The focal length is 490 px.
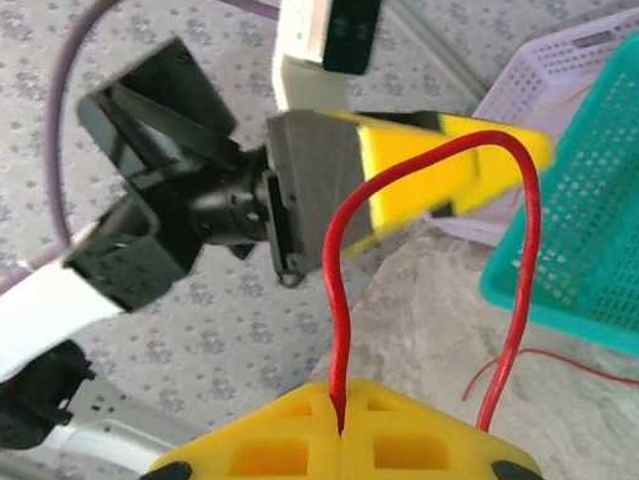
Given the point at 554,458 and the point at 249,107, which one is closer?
the point at 554,458

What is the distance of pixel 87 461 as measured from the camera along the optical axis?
79.4 centimetres

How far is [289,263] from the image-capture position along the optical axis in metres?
0.191

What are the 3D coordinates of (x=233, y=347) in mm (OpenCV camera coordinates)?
(-149, 186, 861)

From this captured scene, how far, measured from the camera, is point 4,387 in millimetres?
426

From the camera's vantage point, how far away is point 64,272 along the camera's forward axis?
1.059 feet

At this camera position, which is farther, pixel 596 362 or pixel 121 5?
pixel 121 5

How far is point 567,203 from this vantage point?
49.1 centimetres

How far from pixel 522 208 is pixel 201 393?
61.9 centimetres

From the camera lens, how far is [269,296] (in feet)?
2.870

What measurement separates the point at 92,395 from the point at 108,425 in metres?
0.032

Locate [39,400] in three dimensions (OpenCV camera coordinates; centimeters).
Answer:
(-25.0, 14.3, 44.3)

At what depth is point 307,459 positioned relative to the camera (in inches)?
2.75

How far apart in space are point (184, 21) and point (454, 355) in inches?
25.82

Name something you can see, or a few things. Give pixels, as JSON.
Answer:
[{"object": "red cable", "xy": [333, 284]}]

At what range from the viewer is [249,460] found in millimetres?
73

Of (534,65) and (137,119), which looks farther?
(534,65)

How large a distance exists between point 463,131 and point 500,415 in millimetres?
351
